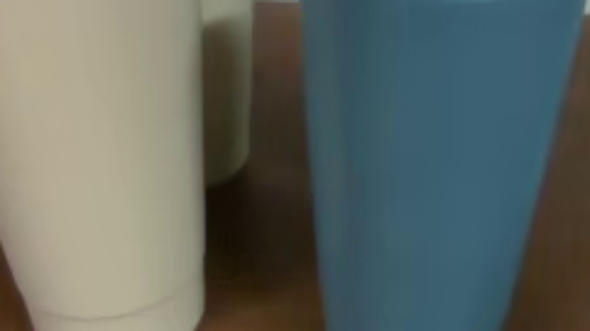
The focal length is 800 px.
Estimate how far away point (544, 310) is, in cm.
34.2
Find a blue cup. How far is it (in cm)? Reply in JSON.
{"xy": [471, 77], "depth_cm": 21.3}
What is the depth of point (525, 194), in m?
0.252
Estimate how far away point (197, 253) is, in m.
0.311
